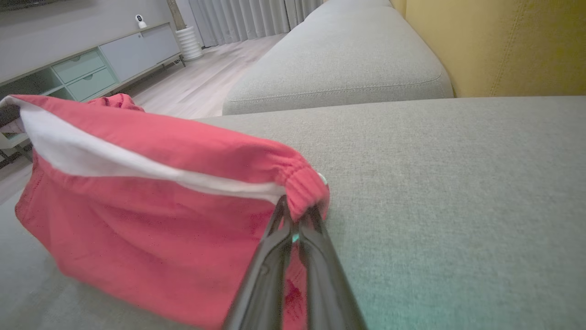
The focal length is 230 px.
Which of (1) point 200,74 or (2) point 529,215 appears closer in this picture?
(2) point 529,215

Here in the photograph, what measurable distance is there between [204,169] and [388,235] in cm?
12.5

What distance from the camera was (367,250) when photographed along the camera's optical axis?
15.0 centimetres

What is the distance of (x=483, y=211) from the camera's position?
15.3 cm

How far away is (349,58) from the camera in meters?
0.547

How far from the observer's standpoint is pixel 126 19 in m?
2.366

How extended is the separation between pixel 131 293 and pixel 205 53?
3.956 metres

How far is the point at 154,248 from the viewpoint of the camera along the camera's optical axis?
139mm

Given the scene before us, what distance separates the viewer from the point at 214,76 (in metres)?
2.172

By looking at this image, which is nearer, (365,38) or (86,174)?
(86,174)

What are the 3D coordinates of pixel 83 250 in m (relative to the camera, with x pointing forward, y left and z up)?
(0.158, 0.152, -0.049)

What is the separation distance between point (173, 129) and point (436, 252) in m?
0.172

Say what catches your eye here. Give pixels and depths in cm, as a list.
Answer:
- garment (150,220): 14.1 cm

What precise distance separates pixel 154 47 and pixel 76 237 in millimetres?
3023

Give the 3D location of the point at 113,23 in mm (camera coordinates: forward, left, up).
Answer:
(2247, 1879, 1675)

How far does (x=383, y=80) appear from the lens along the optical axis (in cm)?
47.2

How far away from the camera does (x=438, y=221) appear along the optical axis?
154 millimetres

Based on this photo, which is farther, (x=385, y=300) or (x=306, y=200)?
(x=385, y=300)
